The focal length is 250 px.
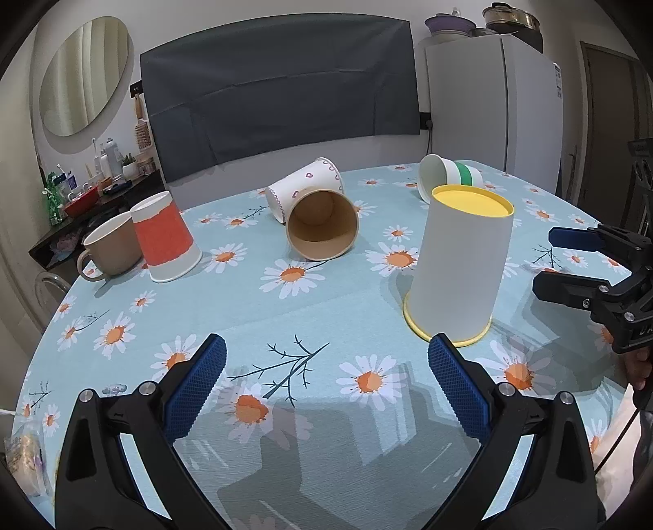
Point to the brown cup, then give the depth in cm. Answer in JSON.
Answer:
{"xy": [323, 226], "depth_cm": 30.2}

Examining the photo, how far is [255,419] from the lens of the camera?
0.124 m

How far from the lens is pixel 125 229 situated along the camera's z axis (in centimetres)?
26.1

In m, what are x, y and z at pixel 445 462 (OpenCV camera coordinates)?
(0.062, 0.102, 0.089)

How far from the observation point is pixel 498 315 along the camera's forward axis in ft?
0.536

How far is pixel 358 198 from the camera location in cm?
38.3

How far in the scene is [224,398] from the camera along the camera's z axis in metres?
0.136

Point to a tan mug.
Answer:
[108,251]

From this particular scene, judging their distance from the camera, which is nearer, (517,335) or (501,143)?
(517,335)

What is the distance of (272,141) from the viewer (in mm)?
893

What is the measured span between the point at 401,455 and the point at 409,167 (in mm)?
560

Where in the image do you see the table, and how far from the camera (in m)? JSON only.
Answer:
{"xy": [347, 310], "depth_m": 0.192}

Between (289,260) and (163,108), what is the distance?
95.7 cm

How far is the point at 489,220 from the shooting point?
0.109 meters

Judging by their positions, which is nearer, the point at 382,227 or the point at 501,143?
the point at 382,227

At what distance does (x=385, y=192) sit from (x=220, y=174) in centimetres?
77.5

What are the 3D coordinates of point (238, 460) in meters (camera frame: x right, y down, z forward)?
(-0.048, 0.107, 0.101)

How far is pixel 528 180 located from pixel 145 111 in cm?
150.2

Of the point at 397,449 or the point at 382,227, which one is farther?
the point at 382,227

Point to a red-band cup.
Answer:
(165, 237)

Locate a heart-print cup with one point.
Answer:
[306,184]

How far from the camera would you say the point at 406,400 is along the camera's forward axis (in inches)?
4.93
